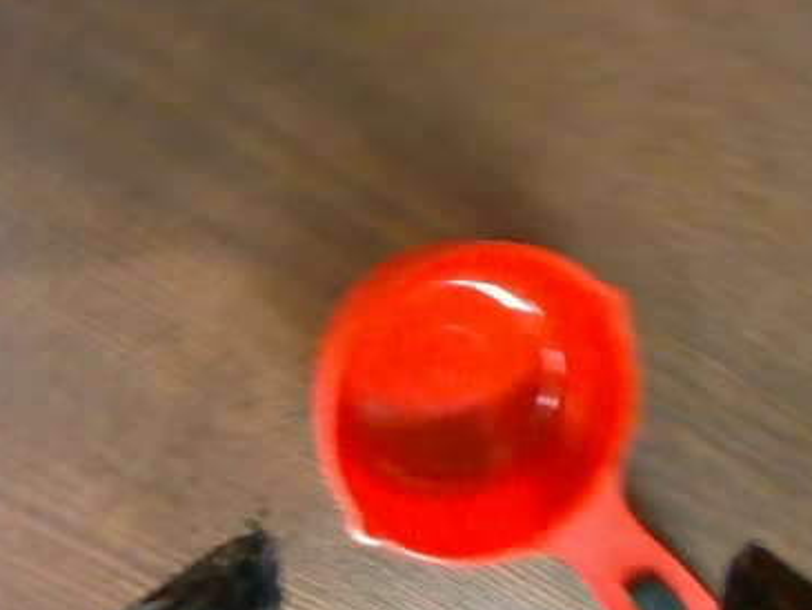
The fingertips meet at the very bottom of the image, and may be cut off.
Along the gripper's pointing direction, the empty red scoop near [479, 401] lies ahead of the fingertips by 2 in.
